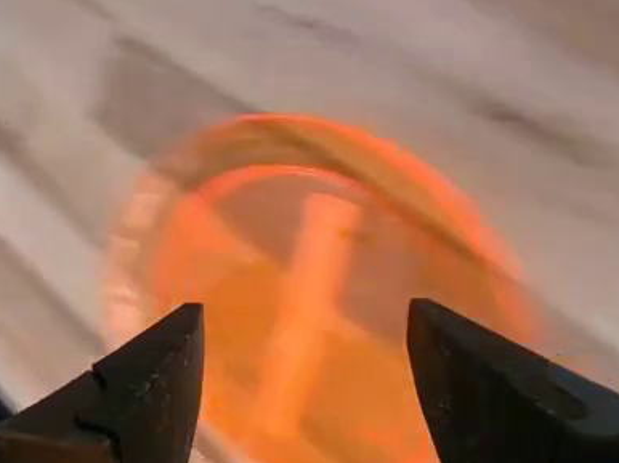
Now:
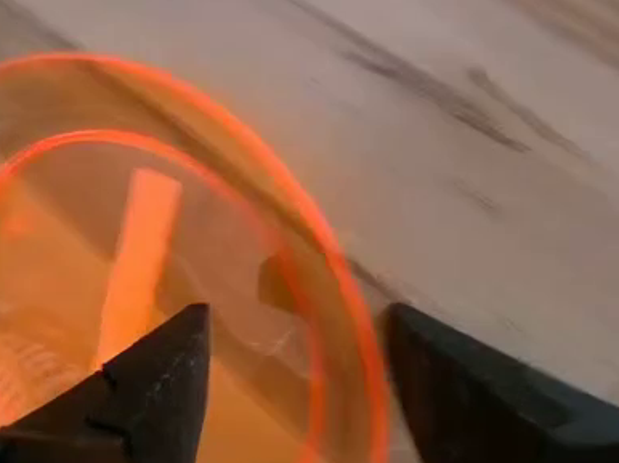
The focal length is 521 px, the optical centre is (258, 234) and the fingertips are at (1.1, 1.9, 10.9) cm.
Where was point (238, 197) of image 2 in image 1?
[401, 216]
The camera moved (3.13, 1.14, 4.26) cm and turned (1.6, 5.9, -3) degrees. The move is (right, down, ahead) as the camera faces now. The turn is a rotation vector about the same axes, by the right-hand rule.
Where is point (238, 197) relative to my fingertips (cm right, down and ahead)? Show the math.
In image 1: (401, 216)
Lens distortion: small
Without the rotation = (401, 216) rotated by (-1.6, -5.9, 3) degrees = (345, 237)
Parallax in x = 345 − 238 = 107 px
Pixels from centre = 345 − 258 = 87 px
Depth = (focal length × move right − pixels from centre × move ahead) ÷ parallax = (521 × 3.13 − 87 × 4.26) ÷ 107 = (1630.73 − 370.62) ÷ 107 = 1260.11 ÷ 107 = 11.8 cm
Right of the camera = (x − centre x) × depth ÷ focal length = (238 − 258) × 11.8 ÷ 521 = -0.5 cm
Down from the camera = (y − centre y) × depth ÷ focal length = (197 − 234) × 11.8 ÷ 521 = -0.8 cm
Offset = (right, down, depth) − fingertips = (-0.5, -0.8, 11.8) − (1.1, 1.9, 10.9) = (-1.6, -2.7, 0.9) cm
Between the fingers? no
